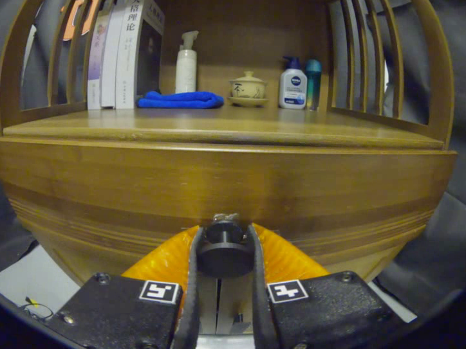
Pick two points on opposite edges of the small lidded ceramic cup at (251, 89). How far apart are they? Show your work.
True span: about 7.2 cm
Opposite edges: (230, 89), (266, 89)
Span in the image = 266 - 230 = 36 px
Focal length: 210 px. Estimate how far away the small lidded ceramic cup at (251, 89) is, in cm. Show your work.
Depth = focal length * true span / span in the image = 210 * 7.2 / 36 = 42.0 cm
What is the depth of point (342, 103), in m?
0.42
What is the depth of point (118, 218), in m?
0.15
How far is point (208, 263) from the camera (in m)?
0.10
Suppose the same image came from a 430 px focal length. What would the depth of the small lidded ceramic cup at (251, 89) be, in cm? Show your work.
Depth = focal length * true span / span in the image = 430 * 7.2 / 36 = 86.0 cm
